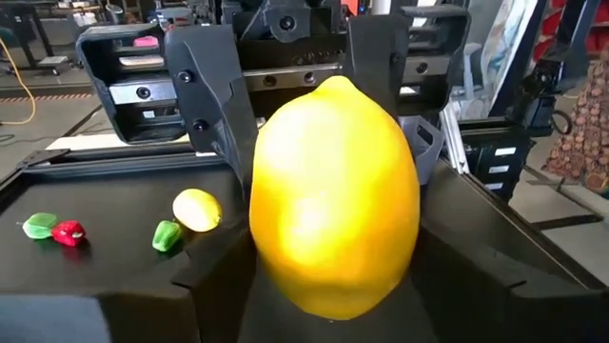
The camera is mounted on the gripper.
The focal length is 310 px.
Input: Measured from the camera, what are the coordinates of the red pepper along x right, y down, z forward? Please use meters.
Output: (-0.288, 0.072, 0.370)
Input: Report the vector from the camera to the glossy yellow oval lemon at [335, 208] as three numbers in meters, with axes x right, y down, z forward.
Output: (0.007, 0.009, 0.080)
